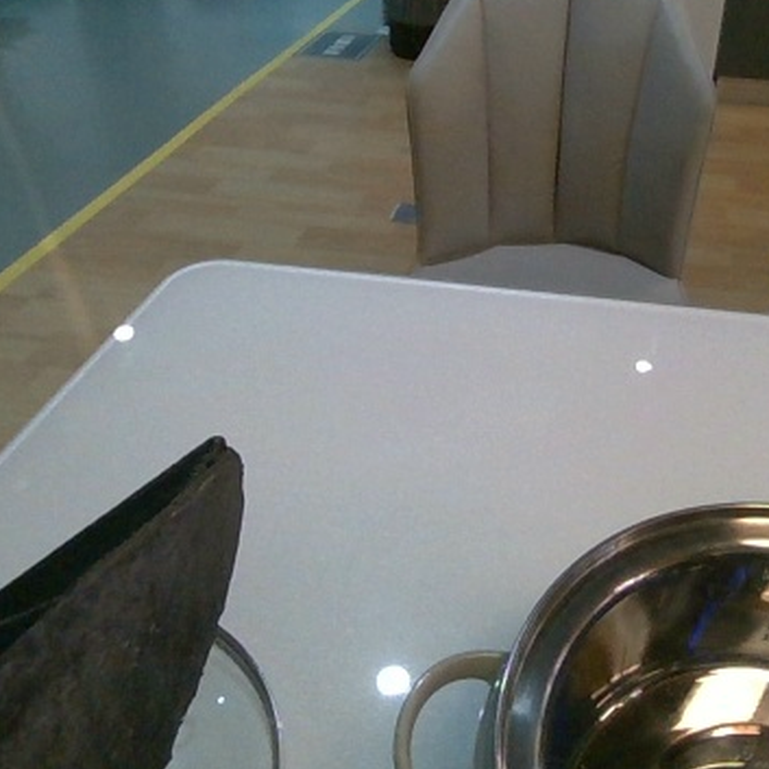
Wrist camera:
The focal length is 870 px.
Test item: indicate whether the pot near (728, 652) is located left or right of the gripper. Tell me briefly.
Right, as far as I can tell.
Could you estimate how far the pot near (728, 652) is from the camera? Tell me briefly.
Roughly 39 centimetres from the viewpoint.
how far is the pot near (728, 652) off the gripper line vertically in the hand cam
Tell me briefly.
You need 27 centimetres down.
